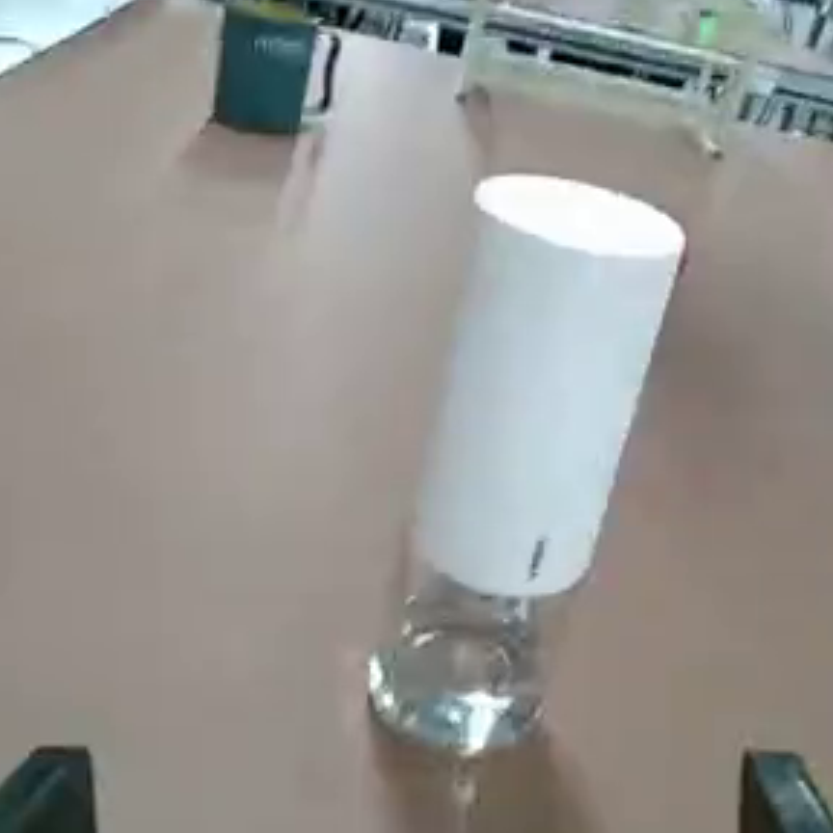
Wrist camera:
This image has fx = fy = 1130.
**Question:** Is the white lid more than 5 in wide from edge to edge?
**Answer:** No.

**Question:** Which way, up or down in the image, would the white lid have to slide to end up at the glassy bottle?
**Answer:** Down.

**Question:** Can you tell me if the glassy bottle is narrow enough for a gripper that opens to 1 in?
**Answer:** No.

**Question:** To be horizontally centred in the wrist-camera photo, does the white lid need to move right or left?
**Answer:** Left.

